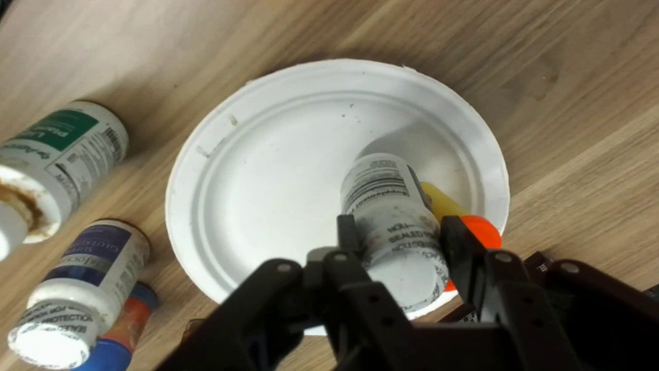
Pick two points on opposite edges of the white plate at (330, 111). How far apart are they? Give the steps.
Physical size ~ 19.2 cm
Opposite edges: (165, 207), (486, 126)
Apparent size = sqrt((486 - 165)**2 + (207 - 126)**2) = 331 px
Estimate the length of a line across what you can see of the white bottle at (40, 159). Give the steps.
Physical size ~ 4.3 cm
Opposite edges: (23, 131), (73, 211)
Apparent size = sqrt((73 - 23)**2 + (211 - 131)**2) = 94 px
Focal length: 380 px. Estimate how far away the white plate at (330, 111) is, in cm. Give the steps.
Distance from the camera = focal length * physical size / apparent size = 380 * 19.2 / 331 = 22.0 cm
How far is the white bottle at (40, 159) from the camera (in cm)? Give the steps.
Distance from the camera = focal length * physical size / apparent size = 380 * 4.3 / 94 = 17.4 cm
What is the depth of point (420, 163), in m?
0.241
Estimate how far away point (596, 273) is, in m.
0.116
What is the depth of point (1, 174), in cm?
15.2
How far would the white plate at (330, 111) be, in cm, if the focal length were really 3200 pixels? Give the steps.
Distance from the camera = focal length * physical size / apparent size = 3200 * 19.2 / 331 = 185.6 cm
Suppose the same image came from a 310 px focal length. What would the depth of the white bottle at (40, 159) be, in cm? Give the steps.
Distance from the camera = focal length * physical size / apparent size = 310 * 4.3 / 94 = 14.2 cm
